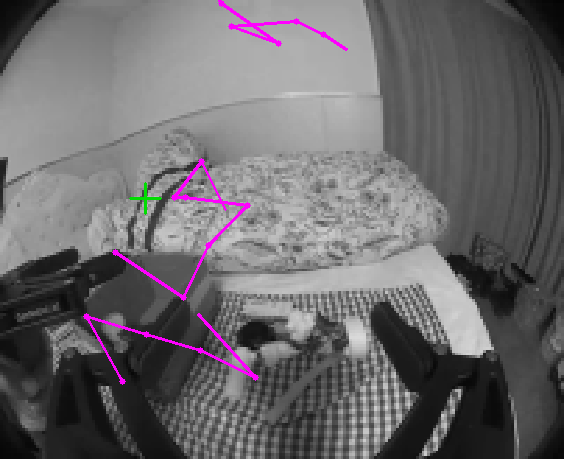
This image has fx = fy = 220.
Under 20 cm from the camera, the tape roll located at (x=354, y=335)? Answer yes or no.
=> No
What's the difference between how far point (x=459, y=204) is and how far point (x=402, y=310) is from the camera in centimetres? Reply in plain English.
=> Depth difference is 73.6 cm.
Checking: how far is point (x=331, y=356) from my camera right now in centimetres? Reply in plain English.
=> 35.2 cm or so.
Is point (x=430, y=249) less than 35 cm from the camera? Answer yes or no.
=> No
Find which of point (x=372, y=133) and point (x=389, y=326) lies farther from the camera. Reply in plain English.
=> I think point (x=372, y=133).
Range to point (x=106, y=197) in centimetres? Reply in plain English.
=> 127.3 cm from the camera.
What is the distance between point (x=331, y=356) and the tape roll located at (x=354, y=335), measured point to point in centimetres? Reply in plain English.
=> Estimated: 7.8 cm.
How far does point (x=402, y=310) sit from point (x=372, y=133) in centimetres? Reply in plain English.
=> Best guess: 100.7 cm.
